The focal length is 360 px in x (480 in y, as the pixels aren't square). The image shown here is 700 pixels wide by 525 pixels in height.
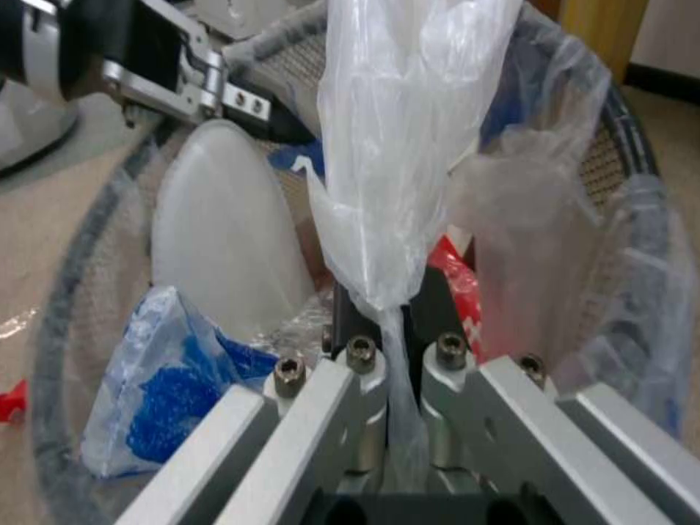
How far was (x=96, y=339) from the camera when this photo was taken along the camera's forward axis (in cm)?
15.3

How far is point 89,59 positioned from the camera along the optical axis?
0.17m

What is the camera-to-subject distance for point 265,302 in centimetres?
20.5

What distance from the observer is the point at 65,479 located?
11.2 cm

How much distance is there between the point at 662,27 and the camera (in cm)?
100.5

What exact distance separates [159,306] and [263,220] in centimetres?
9.6

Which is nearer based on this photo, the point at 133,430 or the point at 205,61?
the point at 133,430

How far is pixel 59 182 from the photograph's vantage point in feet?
3.55

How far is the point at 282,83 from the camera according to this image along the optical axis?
0.22m

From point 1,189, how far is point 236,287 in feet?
4.62

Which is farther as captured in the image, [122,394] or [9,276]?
[9,276]

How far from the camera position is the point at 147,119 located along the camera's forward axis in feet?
0.63

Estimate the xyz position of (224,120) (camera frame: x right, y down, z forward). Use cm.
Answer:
(-6.9, -5.9, 19.9)

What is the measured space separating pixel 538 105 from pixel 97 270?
21.4cm

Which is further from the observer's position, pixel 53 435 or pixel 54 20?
pixel 54 20

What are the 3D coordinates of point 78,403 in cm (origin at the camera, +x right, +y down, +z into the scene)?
(-9.9, 3.9, 13.1)

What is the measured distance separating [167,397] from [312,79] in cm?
17.0
